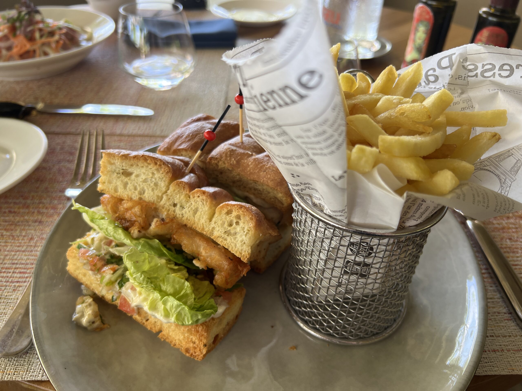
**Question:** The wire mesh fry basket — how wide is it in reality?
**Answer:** I'd estimate 8.6 cm.

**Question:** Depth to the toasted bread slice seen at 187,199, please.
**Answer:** 33.9 cm.

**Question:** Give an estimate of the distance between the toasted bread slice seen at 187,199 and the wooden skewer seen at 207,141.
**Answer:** approx 4.7 cm

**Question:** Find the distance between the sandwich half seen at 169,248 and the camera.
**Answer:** 35.4 cm from the camera.

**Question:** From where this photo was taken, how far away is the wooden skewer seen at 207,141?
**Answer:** Depth: 35.8 cm.

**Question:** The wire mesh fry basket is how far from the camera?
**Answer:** The wire mesh fry basket sits about 30.6 cm away.

